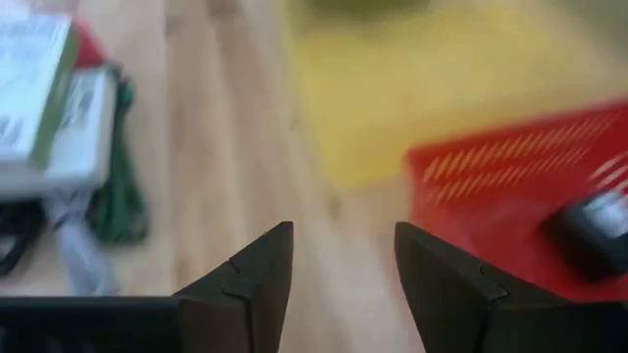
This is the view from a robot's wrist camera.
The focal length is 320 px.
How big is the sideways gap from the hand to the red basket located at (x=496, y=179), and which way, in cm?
10.0 centimeters to the right
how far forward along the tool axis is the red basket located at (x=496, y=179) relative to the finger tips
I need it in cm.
8.6 centimeters
